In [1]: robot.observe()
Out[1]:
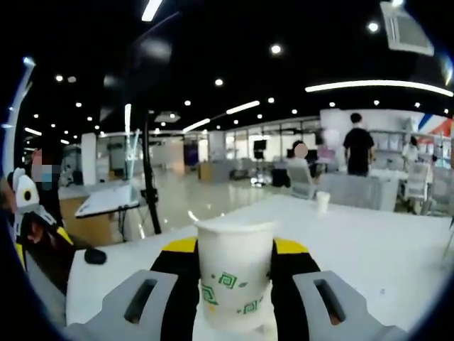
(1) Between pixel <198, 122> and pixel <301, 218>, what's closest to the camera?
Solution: pixel <301, 218>
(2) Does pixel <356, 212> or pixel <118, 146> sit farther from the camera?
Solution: pixel <118, 146>
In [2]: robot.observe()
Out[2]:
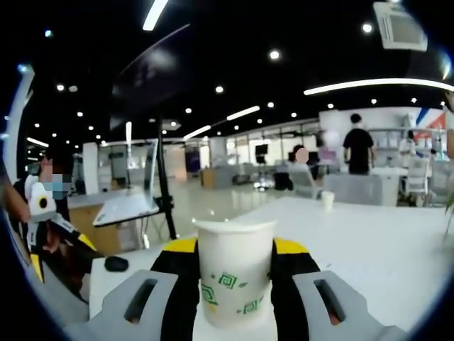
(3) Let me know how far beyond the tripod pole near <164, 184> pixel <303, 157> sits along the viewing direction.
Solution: about 162 cm
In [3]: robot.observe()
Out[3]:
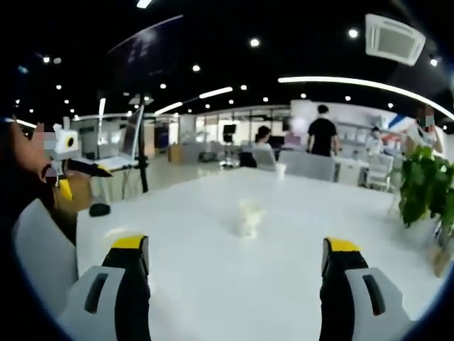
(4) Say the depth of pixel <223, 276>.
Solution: about 24 cm
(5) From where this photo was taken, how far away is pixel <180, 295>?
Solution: about 19 cm
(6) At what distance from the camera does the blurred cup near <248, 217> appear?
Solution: about 35 cm
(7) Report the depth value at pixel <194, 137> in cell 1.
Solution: about 664 cm
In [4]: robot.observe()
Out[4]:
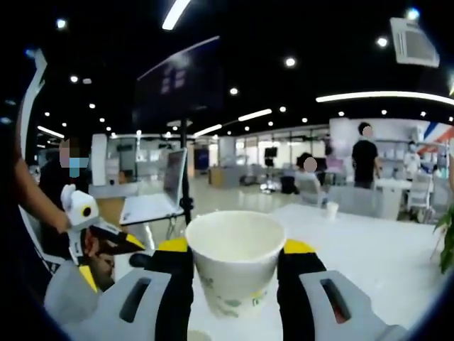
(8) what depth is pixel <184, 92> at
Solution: about 56 cm
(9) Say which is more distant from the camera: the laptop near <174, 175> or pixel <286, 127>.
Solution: pixel <286, 127>
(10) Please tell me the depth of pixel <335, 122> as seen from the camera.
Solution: about 455 cm
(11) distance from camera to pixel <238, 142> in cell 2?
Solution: about 663 cm
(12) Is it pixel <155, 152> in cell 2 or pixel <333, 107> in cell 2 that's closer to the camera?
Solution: pixel <155, 152> in cell 2
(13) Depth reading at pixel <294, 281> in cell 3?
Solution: about 22 cm
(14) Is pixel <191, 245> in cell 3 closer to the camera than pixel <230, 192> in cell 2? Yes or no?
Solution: yes
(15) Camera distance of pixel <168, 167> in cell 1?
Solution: about 658 cm
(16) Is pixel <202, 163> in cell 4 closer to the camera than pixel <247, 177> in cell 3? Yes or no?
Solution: no
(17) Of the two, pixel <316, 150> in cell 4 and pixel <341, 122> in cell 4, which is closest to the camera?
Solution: pixel <341, 122> in cell 4
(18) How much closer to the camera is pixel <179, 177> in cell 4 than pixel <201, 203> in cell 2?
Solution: 362 cm
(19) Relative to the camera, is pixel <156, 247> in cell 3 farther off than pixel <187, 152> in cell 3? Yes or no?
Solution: no
